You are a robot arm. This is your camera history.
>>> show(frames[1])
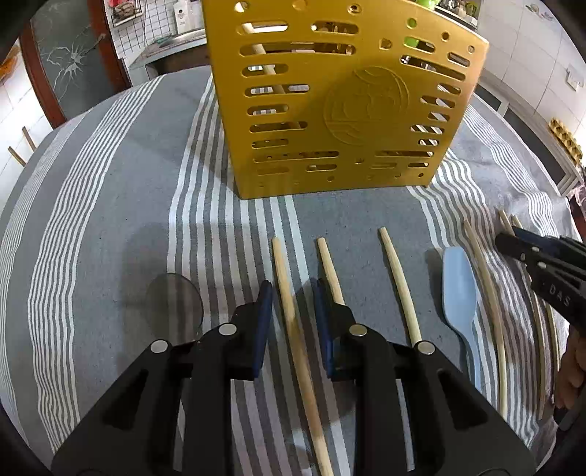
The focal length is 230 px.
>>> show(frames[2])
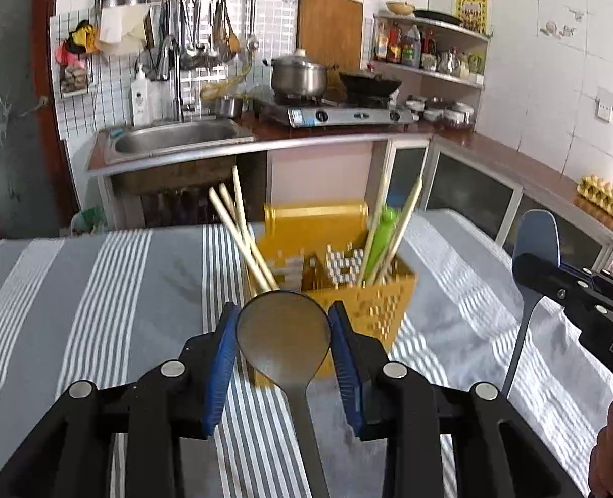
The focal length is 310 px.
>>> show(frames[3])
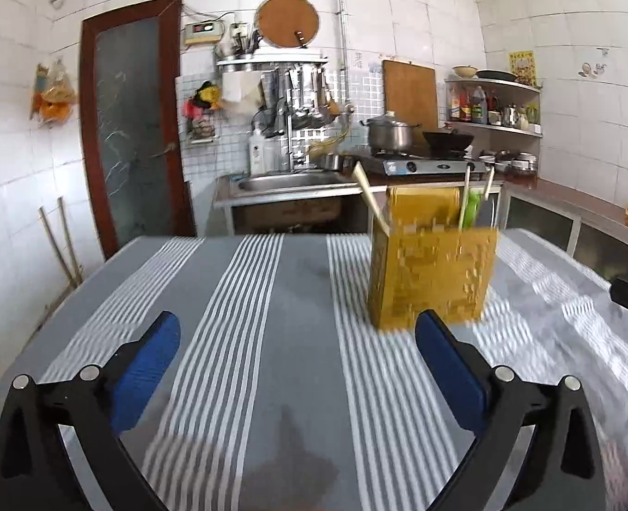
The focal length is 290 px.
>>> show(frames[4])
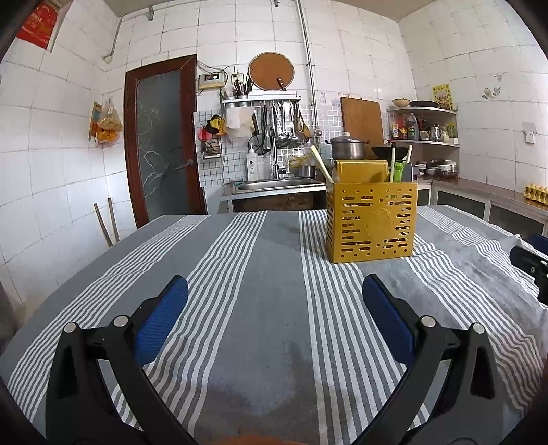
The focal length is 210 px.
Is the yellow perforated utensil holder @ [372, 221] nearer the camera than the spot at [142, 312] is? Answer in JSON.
{"value": false}
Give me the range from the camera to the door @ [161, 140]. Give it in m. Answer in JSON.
{"value_m": 1.422}
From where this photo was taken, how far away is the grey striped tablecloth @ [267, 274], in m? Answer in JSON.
{"value_m": 0.309}
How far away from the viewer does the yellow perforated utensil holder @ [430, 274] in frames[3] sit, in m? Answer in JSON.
{"value_m": 0.311}
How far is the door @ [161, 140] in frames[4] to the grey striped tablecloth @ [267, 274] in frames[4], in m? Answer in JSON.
{"value_m": 1.578}
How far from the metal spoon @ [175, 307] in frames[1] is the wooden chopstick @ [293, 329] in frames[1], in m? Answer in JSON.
{"value_m": 0.065}
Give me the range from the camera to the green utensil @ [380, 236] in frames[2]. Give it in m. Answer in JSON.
{"value_m": 0.317}
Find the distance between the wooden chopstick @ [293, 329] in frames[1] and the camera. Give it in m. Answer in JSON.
{"value_m": 0.106}
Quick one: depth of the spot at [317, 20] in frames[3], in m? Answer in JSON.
{"value_m": 1.229}
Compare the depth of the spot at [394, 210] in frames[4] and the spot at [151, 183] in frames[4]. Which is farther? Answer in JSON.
{"value": "spot at [151, 183] in frames[4]"}
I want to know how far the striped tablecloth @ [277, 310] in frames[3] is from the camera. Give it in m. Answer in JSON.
{"value_m": 0.381}
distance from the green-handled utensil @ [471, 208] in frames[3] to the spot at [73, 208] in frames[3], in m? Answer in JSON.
{"value_m": 1.901}
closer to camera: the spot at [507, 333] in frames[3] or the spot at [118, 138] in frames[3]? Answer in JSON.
{"value": "spot at [507, 333] in frames[3]"}
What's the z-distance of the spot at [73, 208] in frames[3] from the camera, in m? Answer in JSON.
{"value_m": 1.251}
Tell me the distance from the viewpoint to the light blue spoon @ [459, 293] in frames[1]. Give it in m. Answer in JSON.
{"value_m": 0.109}
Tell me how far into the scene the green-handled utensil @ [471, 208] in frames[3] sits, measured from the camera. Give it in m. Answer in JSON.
{"value_m": 0.348}
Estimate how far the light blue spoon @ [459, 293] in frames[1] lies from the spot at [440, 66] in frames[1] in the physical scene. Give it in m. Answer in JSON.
{"value_m": 0.133}
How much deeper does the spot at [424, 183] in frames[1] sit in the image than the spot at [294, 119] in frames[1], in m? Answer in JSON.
{"value_m": 0.054}
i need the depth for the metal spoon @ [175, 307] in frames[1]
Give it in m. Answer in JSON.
{"value_m": 0.108}
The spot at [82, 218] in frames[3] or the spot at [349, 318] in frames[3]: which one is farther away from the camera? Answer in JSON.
{"value": "spot at [82, 218] in frames[3]"}
